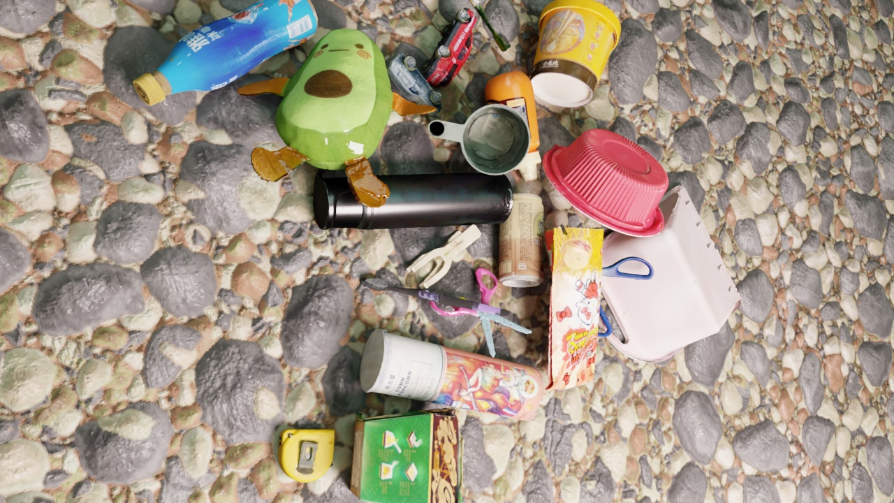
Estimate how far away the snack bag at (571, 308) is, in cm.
82.8
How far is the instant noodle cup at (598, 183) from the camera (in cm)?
88.2
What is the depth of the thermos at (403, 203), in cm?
78.6
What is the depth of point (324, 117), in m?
0.690
